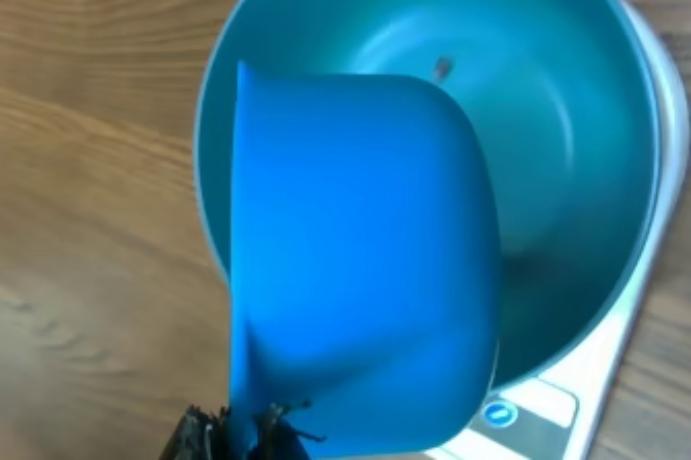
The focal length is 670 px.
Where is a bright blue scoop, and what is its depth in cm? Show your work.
Location: (366, 252)
Endpoints: (232, 260), (498, 260)
Size in pixels = 498 − 232 = 266 px
Actual size ≈ 4.5 cm
Depth = focal length × actual size ÷ size in pixels = 670 × 4.5 ÷ 266 = 11.3 cm
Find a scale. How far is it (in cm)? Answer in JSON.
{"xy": [516, 452], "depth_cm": 28.6}
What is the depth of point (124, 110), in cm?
45.0
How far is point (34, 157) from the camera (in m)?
0.52
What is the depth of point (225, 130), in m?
0.28
